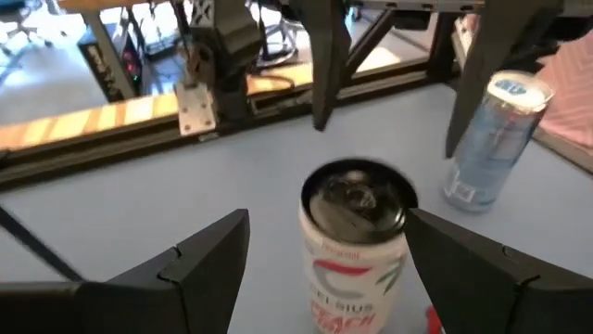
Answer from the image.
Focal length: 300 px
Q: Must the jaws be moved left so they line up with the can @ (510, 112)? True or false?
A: false
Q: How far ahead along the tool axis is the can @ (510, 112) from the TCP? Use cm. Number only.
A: 14.3
